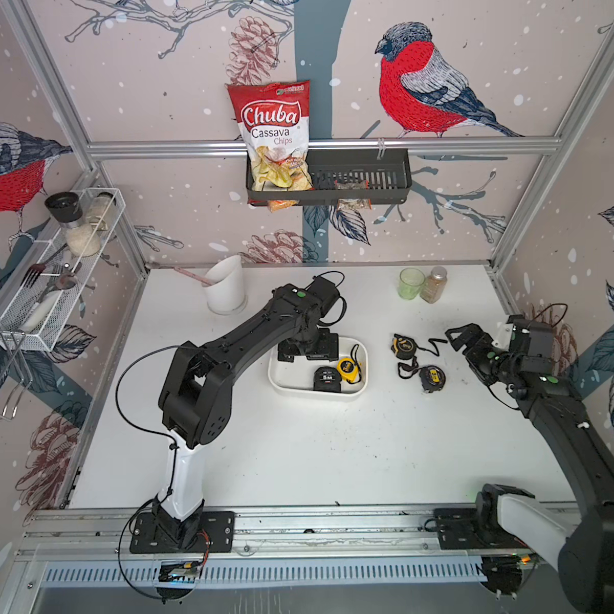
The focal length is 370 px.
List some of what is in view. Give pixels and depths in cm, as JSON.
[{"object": "white pitcher", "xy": [227, 295], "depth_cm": 104.4}]
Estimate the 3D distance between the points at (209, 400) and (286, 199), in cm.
56.6
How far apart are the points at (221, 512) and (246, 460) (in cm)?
11.5
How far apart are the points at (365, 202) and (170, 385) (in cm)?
62.8
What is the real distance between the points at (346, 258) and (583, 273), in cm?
65.2
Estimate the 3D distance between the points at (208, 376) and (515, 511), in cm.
53.9
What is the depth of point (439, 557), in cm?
72.5
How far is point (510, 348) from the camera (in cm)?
67.2
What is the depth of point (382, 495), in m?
0.799
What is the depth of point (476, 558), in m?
0.722
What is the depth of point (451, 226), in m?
1.203
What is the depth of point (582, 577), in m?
0.413
